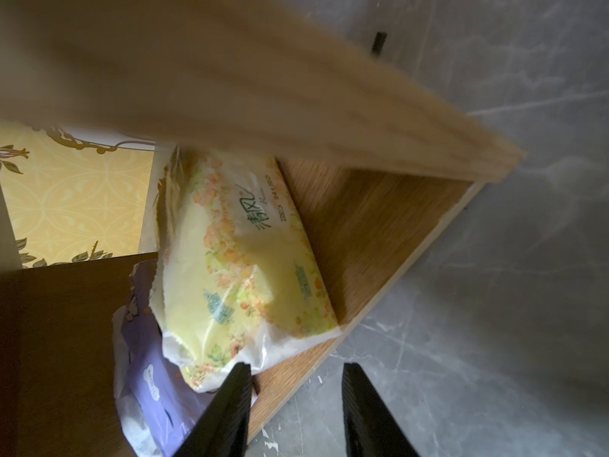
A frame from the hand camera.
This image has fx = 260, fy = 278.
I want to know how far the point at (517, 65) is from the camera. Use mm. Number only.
91
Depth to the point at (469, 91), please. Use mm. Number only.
101
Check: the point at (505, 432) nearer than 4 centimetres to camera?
No.
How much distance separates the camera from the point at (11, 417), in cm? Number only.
18.9
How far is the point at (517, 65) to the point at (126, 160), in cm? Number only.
54.7
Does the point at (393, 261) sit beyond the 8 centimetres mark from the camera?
Yes.
